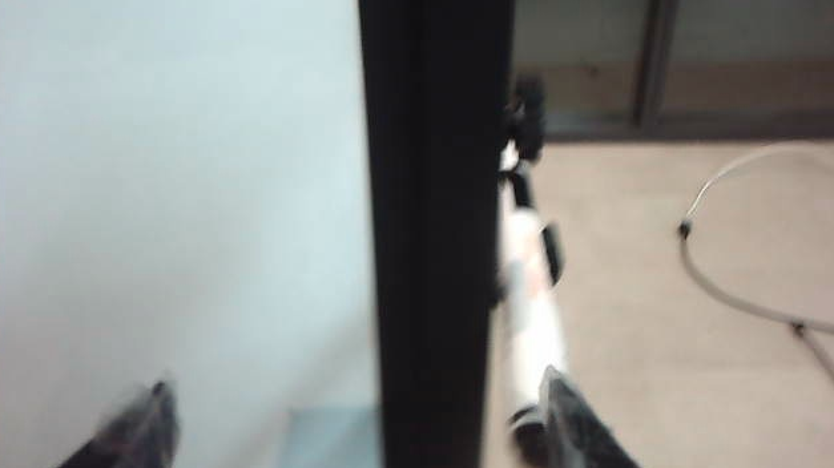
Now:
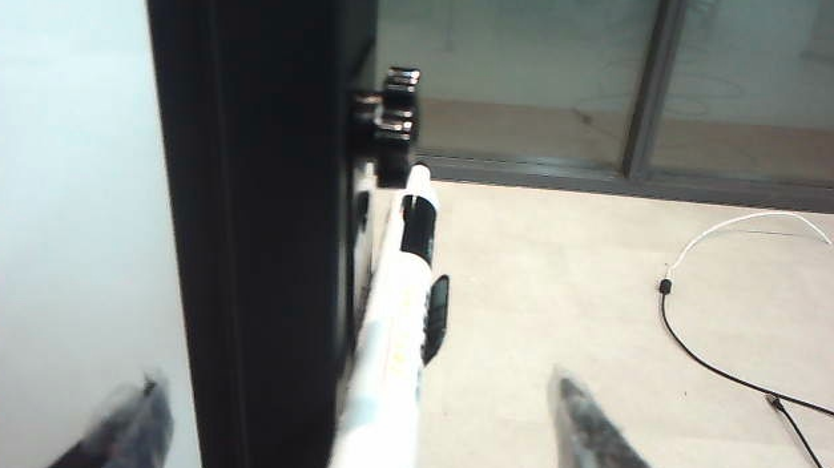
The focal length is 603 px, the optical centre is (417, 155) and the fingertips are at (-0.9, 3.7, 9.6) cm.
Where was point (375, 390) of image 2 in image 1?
[527, 306]
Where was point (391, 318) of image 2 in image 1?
[525, 257]
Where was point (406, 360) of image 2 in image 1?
[541, 285]
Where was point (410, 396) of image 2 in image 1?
[549, 308]
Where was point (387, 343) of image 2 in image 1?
[527, 275]
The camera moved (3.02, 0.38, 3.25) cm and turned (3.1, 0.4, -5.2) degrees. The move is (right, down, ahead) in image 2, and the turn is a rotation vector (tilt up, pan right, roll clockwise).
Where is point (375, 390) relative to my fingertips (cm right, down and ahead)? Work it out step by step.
In image 1: (527, 306)
Lens distortion: small
Corrected for the turn = (527, 306) rotated by (-3.1, -0.4, 5.2) degrees = (509, 350)
Shift in x = 509 - 375 = 134 px
Pixels from centre = 509 - 417 = 92 px
Depth = (focal length * move right - pixels from centre * move ahead) / shift = (603 * 3.02 - 92 * 3.25) / 134 = (1821.06 - 299) / 134 = 1522.06 / 134 = 11.4 cm
Right of the camera = (x - centre x) * depth / focal length = (375 - 417) * 11.4 / 603 = -0.8 cm
Down from the camera = (y - centre y) * depth / focal length = (390 - 155) * 11.4 / 603 = 4.4 cm
From the fingertips = (right, down, depth) - fingertips = (-0.8, 4.4, 11.4) - (-0.9, 3.7, 9.6) = (0.1, 0.7, 1.8) cm
Between the fingers? maybe
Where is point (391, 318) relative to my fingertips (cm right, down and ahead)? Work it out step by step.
In image 1: (525, 257)
Lens distortion: small
Corrected for the turn = (525, 257) rotated by (-3.1, -0.4, 5.2) degrees = (511, 300)
Shift in x = 511 - 391 = 120 px
Pixels from centre = 511 - 417 = 94 px
Depth = (focal length * move right - pixels from centre * move ahead) / shift = (603 * 3.02 - 94 * 3.25) / 120 = (1821.06 - 305.5) / 120 = 1515.56 / 120 = 12.6 cm
Right of the camera = (x - centre x) * depth / focal length = (391 - 417) * 12.6 / 603 = -0.5 cm
Down from the camera = (y - centre y) * depth / focal length = (318 - 155) * 12.6 / 603 = 3.4 cm
From the fingertips = (right, down, depth) - fingertips = (-0.5, 3.4, 12.6) - (-0.9, 3.7, 9.6) = (0.4, -0.3, 3.0) cm
Between the fingers? no
